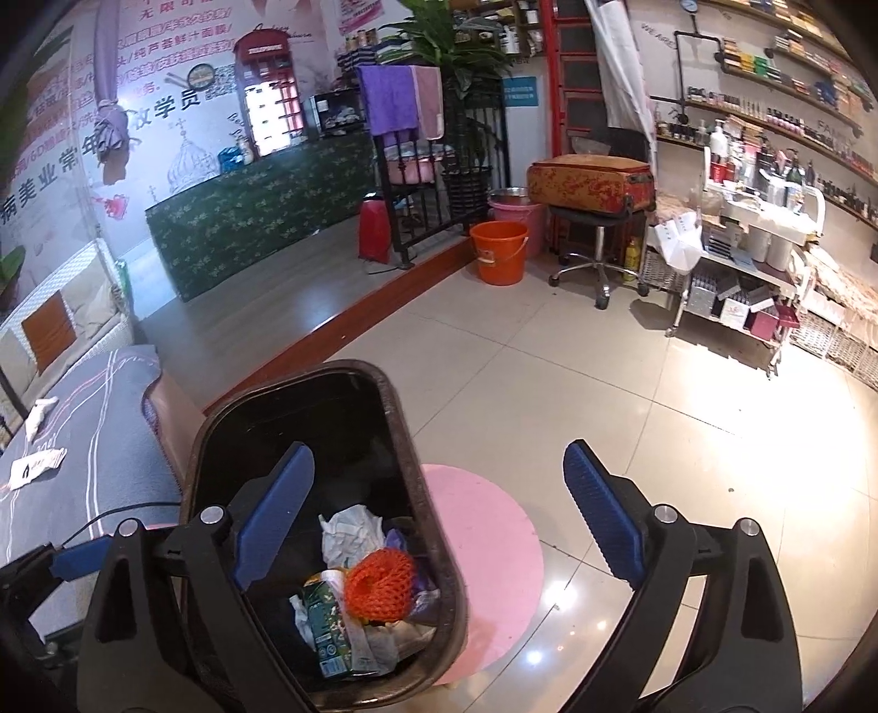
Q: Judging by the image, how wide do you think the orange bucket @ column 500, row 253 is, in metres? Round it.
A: 0.26 m
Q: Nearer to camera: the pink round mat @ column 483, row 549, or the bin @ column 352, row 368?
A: the bin
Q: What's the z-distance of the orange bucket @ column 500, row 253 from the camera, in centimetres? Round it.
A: 148 cm
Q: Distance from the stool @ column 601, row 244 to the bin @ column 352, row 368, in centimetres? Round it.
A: 146 cm
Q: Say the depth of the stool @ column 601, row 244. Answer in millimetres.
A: 1385 mm
